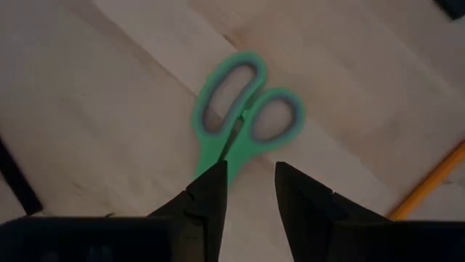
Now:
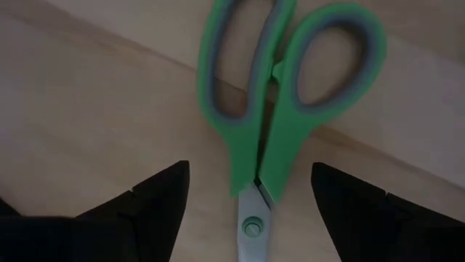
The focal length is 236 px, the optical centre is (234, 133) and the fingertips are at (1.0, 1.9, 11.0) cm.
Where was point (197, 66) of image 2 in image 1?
[198, 94]
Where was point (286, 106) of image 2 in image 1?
[244, 136]
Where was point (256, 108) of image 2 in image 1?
[226, 132]
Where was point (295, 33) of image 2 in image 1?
[260, 96]
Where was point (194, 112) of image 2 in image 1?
[186, 121]
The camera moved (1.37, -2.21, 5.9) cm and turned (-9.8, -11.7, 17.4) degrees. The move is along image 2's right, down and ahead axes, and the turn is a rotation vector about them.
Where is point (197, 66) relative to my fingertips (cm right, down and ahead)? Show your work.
In image 1: (198, 94)
Lens distortion: small
Corrected for the turn = (198, 94) rotated by (9.8, 11.7, -17.4) degrees = (229, 58)
Shift in x = 229 - 197 = 32 px
Pixels from centre = 229 - 234 = -5 px
Depth = (focal length · move right - pixels from centre · move ahead) / shift = (236 · 1.37 - (-5) · 5.9) / 32 = (323.32 - (-29.5)) / 32 = 352.82 / 32 = 11.0 cm
Right of the camera = (x - centre x) · depth / focal length = (197 - 234) · 11.0 / 236 = -1.7 cm
Down from the camera = (y - centre y) · depth / focal length = (66 - 133) · 11.0 / 236 = -3.1 cm
Offset = (right, down, depth) - fingertips = (-1.7, -3.1, 11.0) - (1.0, 1.9, 11.0) = (-2.7, -5.0, 0.0) cm
Between the fingers? no
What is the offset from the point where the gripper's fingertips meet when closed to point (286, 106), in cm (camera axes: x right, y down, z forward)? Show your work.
In image 1: (244, 136)
Lens distortion: small
Corrected for the turn = (244, 136) rotated by (9.8, 11.7, -17.4) degrees = (287, 84)
Shift in y = 84 - 106 = -22 px
Pixels from centre = 84 - 133 = -49 px
Depth = (focal length · move down - pixels from centre · move ahead) / shift = (236 · (-2.21) - (-49) · 5.9) / (-22) = (-521.56 - (-289.1)) / (-22) = -232.46 / (-22) = 10.6 cm
Right of the camera = (x - centre x) · depth / focal length = (286 - 234) · 10.6 / 236 = 2.3 cm
Down from the camera = (y - centre y) · depth / focal length = (106 - 133) · 10.6 / 236 = -1.2 cm
Offset = (right, down, depth) - fingertips = (2.3, -1.2, 10.6) - (1.0, 1.9, 11.0) = (1.3, -3.1, -0.4) cm
Between the fingers? no
